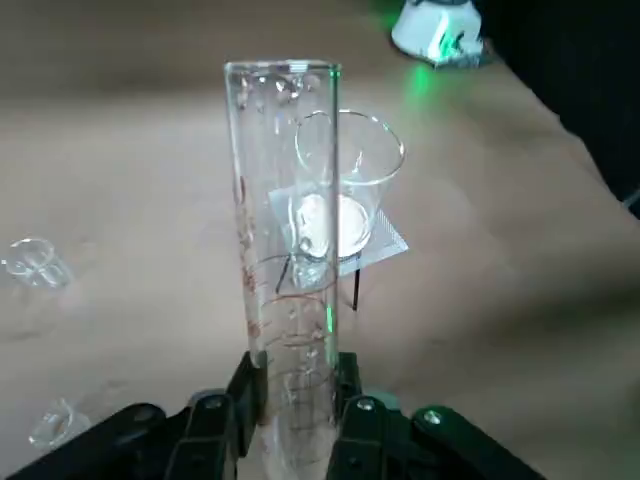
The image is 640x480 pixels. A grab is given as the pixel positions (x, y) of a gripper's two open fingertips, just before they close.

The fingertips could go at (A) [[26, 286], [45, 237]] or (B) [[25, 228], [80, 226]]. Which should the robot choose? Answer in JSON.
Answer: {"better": "A", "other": "misses"}

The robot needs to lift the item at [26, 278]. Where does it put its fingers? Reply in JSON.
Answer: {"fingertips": [[4, 272], [78, 252]]}

